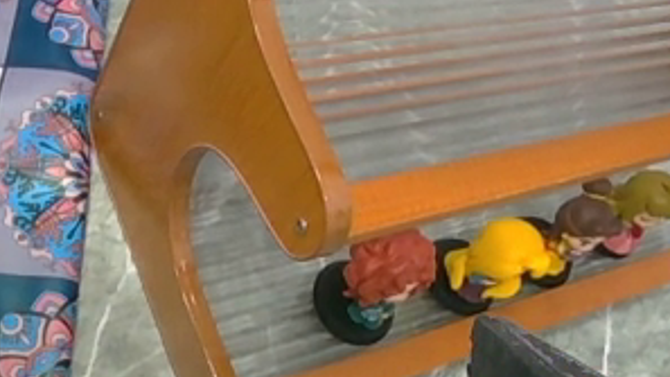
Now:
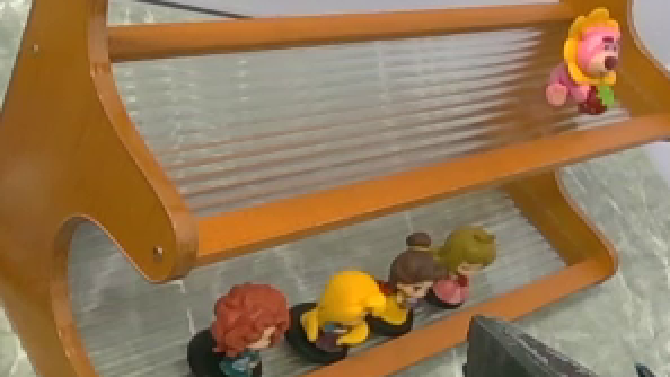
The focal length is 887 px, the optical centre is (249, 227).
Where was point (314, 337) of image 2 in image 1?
[458, 286]
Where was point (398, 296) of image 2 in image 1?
[560, 247]
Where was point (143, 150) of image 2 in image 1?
[299, 94]
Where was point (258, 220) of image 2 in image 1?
[426, 188]
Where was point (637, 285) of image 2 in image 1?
out of view
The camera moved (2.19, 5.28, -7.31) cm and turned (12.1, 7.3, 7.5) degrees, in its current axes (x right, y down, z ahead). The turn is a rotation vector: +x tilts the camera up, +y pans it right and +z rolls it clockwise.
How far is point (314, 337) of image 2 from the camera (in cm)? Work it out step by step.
Match in image 1: (458, 286)
Lens distortion: small
Without the rotation = (458, 286) rotated by (-12.1, -7.3, -7.5) degrees = (365, 455)
Parallax in y = 455 - 337 = 118 px
Pixels from centre = 455 - 227 = 228 px
Depth = (focal length * move down - pixels from centre * move ahead) / parallax = (887 * 5.28 - 228 * (-7.31)) / 118 = (4683.36 - (-1666.68)) / 118 = 6350.04 / 118 = 53.8 cm
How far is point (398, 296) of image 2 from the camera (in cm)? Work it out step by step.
Match in image 1: (560, 247)
Lens distortion: small
Without the rotation = (560, 247) rotated by (-12.1, -7.3, -7.5) degrees = (455, 400)
Parallax in y = 400 - 296 = 104 px
Pixels from centre = 400 - 227 = 173 px
Depth = (focal length * move down - pixels from centre * move ahead) / parallax = (887 * 5.28 - 173 * (-7.31)) / 104 = (4683.36 - (-1264.63)) / 104 = 5947.99 / 104 = 57.2 cm
